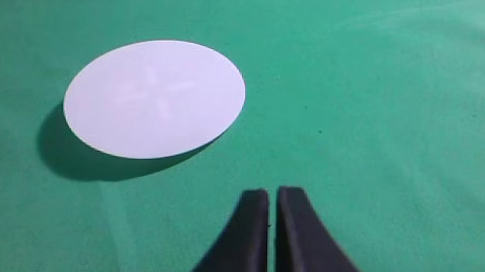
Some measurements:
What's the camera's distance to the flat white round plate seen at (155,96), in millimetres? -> 347 millimetres
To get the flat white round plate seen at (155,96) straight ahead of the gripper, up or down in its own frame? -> Down
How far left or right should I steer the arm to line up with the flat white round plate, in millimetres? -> Left: 77 millimetres
